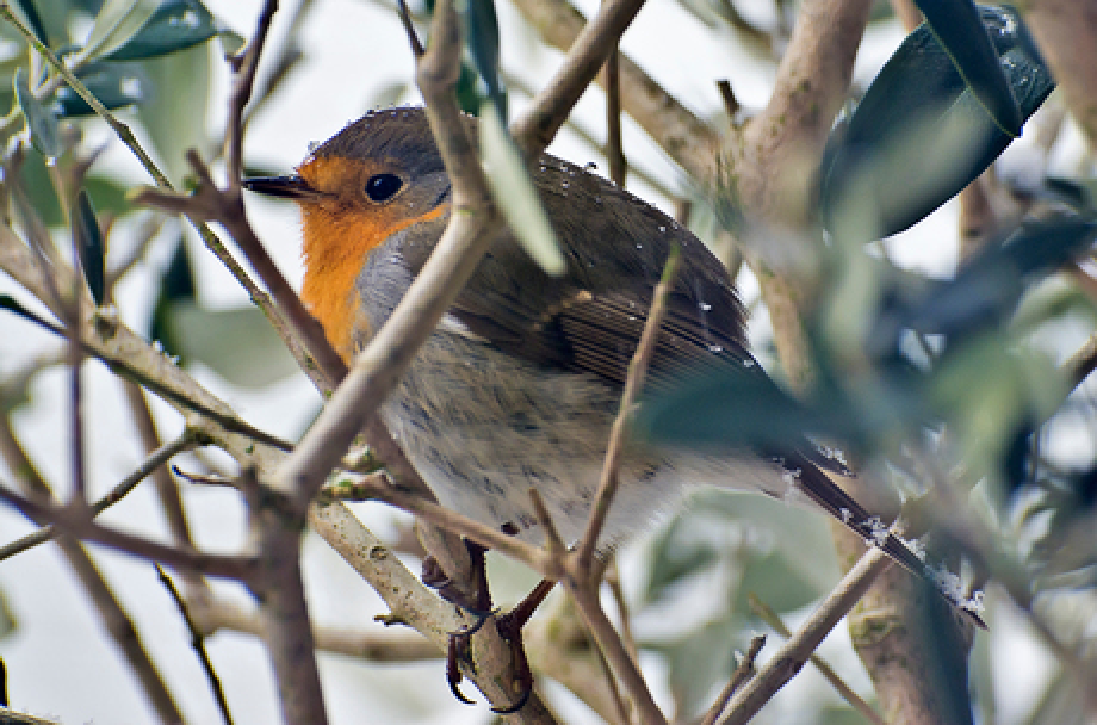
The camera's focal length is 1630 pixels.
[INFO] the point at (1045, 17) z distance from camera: 10.4 in
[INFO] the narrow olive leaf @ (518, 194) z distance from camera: 10.4 in
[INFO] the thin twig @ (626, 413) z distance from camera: 11.3 in
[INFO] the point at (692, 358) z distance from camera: 16.2 in
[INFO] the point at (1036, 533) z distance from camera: 11.3 in
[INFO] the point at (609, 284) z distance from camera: 16.6 in
